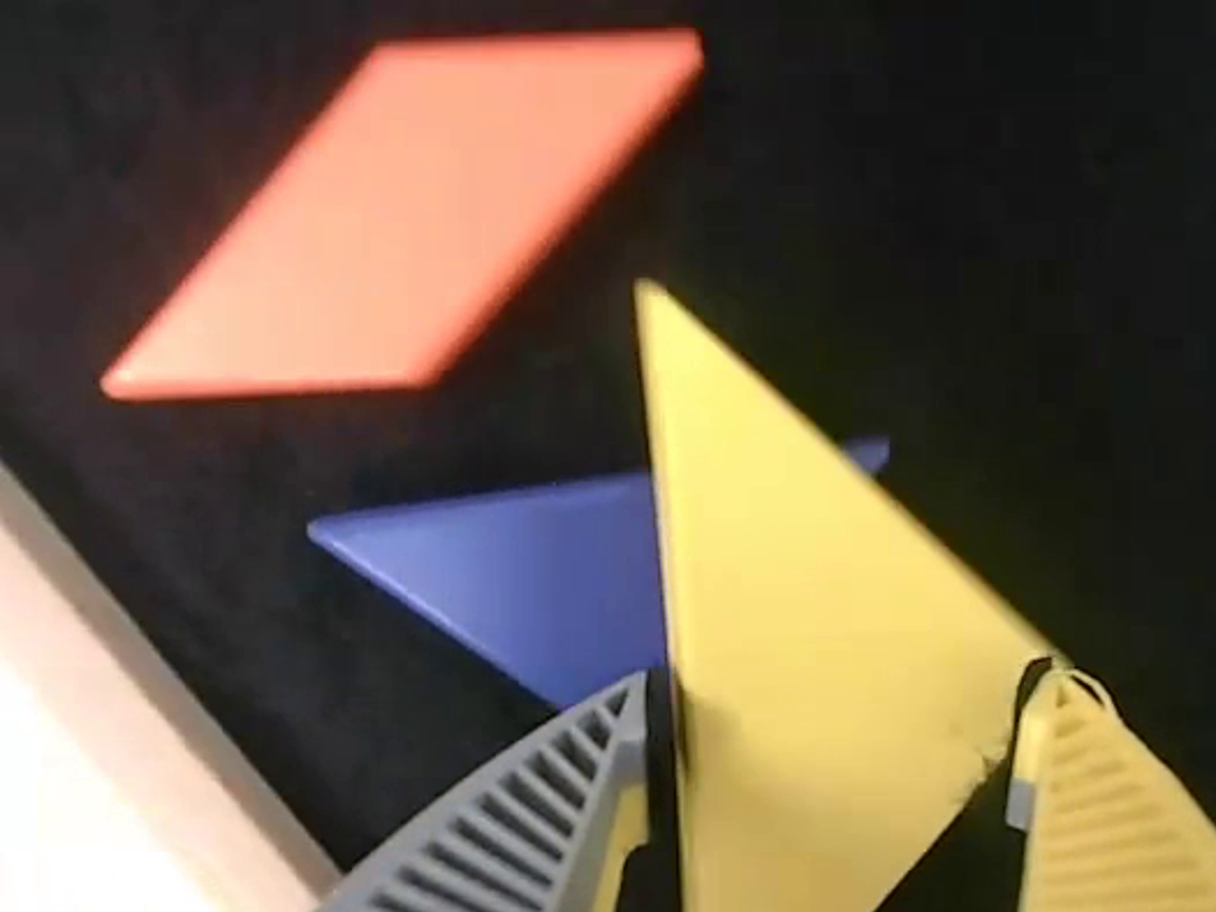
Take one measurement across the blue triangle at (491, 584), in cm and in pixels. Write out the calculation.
Physical span ≈ 2.2 cm
Edges: (479, 495), (503, 672)
Span in the image = √((503 − 479)² + (672 − 495)²) = 179 px
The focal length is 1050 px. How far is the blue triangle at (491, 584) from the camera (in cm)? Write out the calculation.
Depth = focal length × physical span ÷ span in the image = 1050 × 2.2 ÷ 179 = 12.9 cm
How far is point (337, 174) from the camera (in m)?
0.121
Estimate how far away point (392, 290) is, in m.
0.123
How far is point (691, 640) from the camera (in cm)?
12.4
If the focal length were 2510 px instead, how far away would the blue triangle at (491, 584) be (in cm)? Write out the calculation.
Depth = focal length × physical span ÷ span in the image = 2510 × 2.2 ÷ 179 = 30.8 cm
